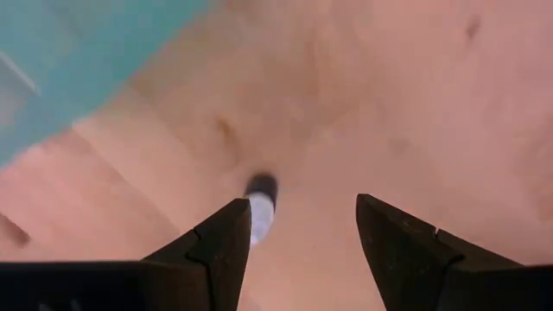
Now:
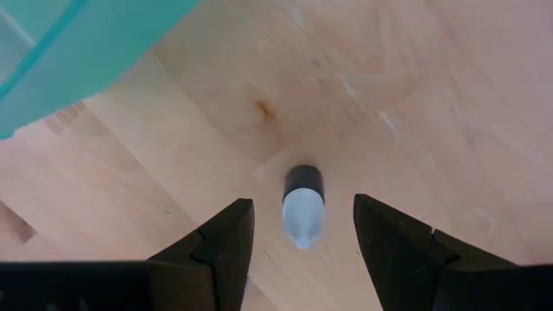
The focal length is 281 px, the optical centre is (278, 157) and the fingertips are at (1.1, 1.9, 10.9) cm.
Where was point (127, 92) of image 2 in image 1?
[109, 116]
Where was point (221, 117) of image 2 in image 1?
[189, 135]
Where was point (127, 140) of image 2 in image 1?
[111, 156]
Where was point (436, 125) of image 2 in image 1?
[371, 137]
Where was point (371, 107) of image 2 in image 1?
[316, 124]
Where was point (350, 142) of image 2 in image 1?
[300, 153]
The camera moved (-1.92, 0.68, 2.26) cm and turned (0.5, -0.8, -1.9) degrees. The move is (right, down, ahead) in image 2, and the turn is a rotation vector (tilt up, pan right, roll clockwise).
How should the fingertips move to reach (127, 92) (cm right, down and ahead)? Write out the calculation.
In image 1: (109, 116)
Lens distortion: small
Without the rotation = (109, 116) rotated by (-0.5, 0.8, 1.9) degrees = (116, 113)
Shift in y = 113 - 92 = 21 px
Pixels from centre = 113 - 157 = -44 px
Depth = (focal length * move down - pixels from centre * move ahead) / shift = (281 * 0.68 - (-44) * 2.26) / 21 = (191.08 - (-99.44)) / 21 = 290.52 / 21 = 13.8 cm
Right of the camera = (x - centre x) * depth / focal length = (127 - 278) * 13.8 / 281 = -7.4 cm
Down from the camera = (y - centre y) * depth / focal length = (92 - 157) * 13.8 / 281 = -3.2 cm
From the fingertips = (right, down, depth) - fingertips = (-7.4, -3.2, 13.8) - (1.1, 1.9, 10.9) = (-8.5, -5.1, 2.9) cm
Between the fingers? no
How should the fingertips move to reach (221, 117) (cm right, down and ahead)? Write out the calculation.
In image 1: (189, 135)
Lens distortion: small
Without the rotation = (189, 135) rotated by (-0.5, 0.8, 1.9) degrees = (194, 135)
Shift in x = 194 - 221 = -27 px
Pixels from centre = 194 - 278 = -84 px
Depth = (focal length * move right - pixels from centre * move ahead) / shift = (281 * (-1.92) - (-84) * 2.26) / (-27) = (-539.52 - (-189.84)) / (-27) = -349.68 / (-27) = 13.0 cm
Right of the camera = (x - centre x) * depth / focal length = (221 - 278) * 13.0 / 281 = -2.6 cm
Down from the camera = (y - centre y) * depth / focal length = (117 - 157) * 13.0 / 281 = -1.9 cm
From the fingertips = (right, down, depth) - fingertips = (-2.6, -1.9, 13.0) - (1.1, 1.9, 10.9) = (-3.7, -3.8, 2.1) cm
Between the fingers? no
